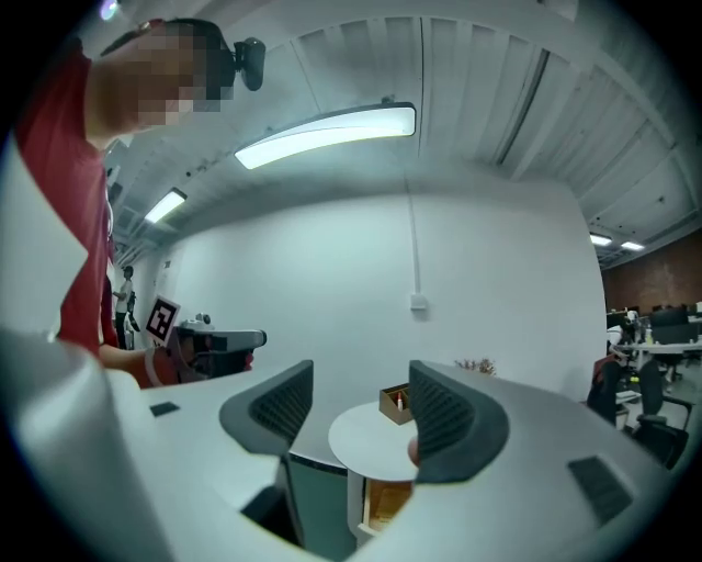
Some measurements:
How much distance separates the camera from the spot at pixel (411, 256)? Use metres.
1.09 m
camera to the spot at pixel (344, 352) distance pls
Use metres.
1.03 m
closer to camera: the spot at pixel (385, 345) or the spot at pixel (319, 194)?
the spot at pixel (385, 345)
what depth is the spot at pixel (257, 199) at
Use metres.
1.56 m
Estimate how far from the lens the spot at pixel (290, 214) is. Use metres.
1.39 m
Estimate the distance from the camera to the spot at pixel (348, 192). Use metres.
1.32 m
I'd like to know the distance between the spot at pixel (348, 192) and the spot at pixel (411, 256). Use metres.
0.77 m
